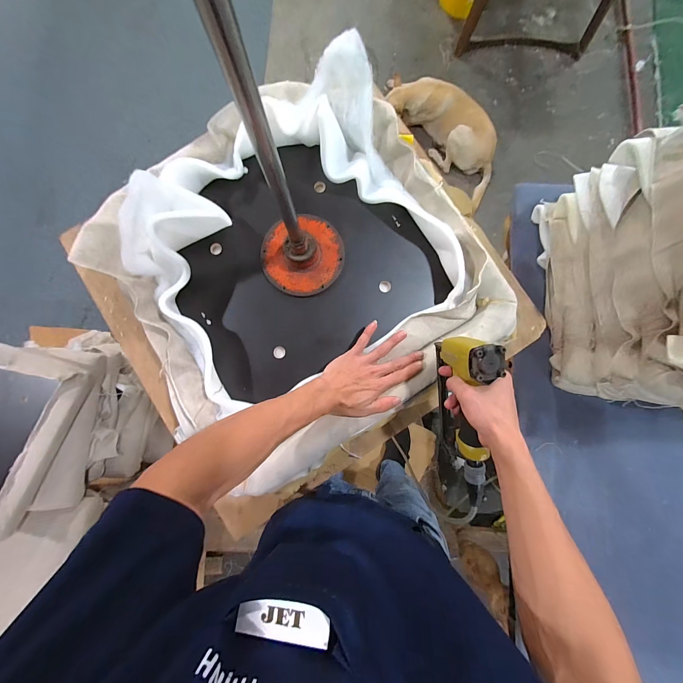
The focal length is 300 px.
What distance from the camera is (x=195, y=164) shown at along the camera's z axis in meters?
0.490

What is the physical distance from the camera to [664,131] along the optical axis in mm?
565

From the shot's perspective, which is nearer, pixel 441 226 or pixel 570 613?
pixel 570 613

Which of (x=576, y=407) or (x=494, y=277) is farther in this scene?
(x=576, y=407)

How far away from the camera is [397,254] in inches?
21.02

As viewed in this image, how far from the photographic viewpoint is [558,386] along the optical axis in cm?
80.3

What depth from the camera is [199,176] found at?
50.3cm

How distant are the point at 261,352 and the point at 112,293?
352mm

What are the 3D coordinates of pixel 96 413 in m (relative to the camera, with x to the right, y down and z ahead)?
(-0.775, 0.229, 0.935)

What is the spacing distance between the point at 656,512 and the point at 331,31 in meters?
2.710

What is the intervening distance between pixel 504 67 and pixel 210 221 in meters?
2.442

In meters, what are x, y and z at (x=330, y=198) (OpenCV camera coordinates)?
(-0.019, -0.261, 0.542)

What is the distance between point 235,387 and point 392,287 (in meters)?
0.325

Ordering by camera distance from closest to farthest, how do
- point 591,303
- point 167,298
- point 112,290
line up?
point 167,298, point 112,290, point 591,303

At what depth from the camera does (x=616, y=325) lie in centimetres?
65.6

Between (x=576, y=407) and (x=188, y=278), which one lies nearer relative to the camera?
(x=188, y=278)

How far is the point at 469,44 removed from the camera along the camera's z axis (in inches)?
72.10

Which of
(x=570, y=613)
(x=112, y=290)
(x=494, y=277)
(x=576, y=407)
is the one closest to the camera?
(x=570, y=613)

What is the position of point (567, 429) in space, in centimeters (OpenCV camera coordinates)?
(62.8, 24.5, 82.3)

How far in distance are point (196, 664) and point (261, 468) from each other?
0.306m

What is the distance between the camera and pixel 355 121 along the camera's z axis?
0.492 m

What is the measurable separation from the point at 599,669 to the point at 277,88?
2.684 feet

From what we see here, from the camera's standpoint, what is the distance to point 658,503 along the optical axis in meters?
0.813
